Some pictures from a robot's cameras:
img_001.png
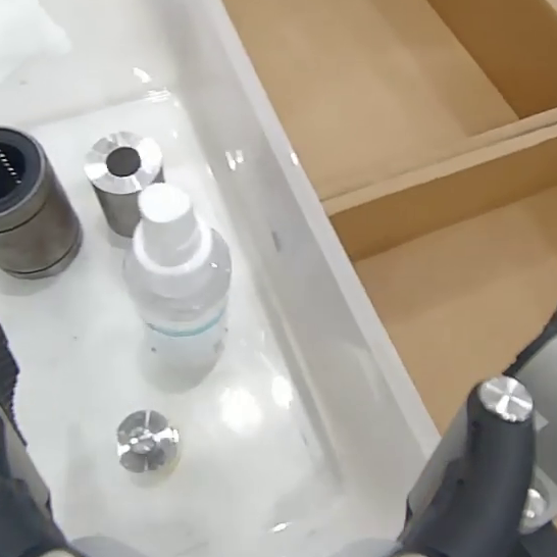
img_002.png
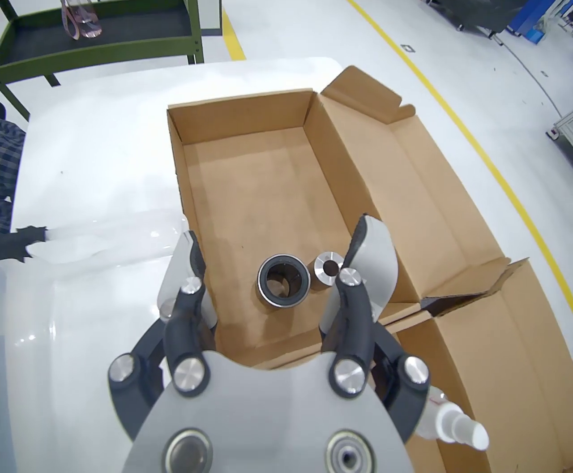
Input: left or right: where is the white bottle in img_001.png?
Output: left
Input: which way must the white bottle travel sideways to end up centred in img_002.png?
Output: left
